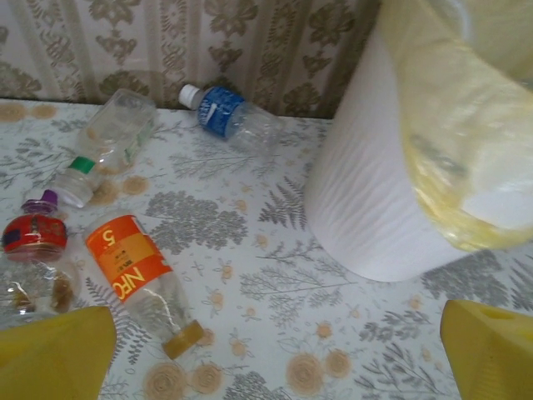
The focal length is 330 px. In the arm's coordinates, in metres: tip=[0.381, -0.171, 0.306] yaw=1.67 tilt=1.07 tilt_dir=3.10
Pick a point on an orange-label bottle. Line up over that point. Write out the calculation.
Orange-label bottle: at (130, 260)
Spot straight below the gripper: (204, 391)
Error right in the image: about -0.087 m
Error up in the image: about 0.106 m
Image right, in the arm's axes = (cos(yaw), sin(yaw)) = (cos(1.67), sin(1.67)) = (-0.099, 0.995)
Image up, in the arm's axes = (-sin(yaw), cos(yaw)) = (-0.995, -0.099)
Move = error right * image right + error up * image up = -0.087 * (-0.099, 0.995) + 0.106 * (-0.995, -0.099) = (-0.097, -0.097) m
Goal = tip + move = (0.381, -0.171) + (-0.097, -0.097) = (0.284, -0.268) m
Distance to move = sqrt((-0.097)^2 + (-0.097)^2) = 0.137 m
Lined up already (within 0.02 m)? 0.137 >= 0.02, so no
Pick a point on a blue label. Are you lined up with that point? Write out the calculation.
Blue label: at (219, 103)
Spot straight below the gripper: (204, 391)
Error right in the image: about -0.022 m (measured in the arm's xy plane; from this camera angle, the point appears right of the landing spot)
Error up in the image: about 0.346 m
Image right, in the arm's axes = (cos(yaw), sin(yaw)) = (cos(1.67), sin(1.67)) = (-0.099, 0.995)
Image up, in the arm's axes = (-sin(yaw), cos(yaw)) = (-0.995, -0.099)
Move = error right * image right + error up * image up = -0.022 * (-0.099, 0.995) + 0.346 * (-0.995, -0.099) = (-0.342, -0.056) m
Goal = tip + move = (0.381, -0.171) + (-0.342, -0.056) = (0.039, -0.227) m
Distance to move = sqrt((-0.342)^2 + (-0.056)^2) = 0.347 m
Lined up (within 0.02 m)? 0.347 >= 0.02, so no
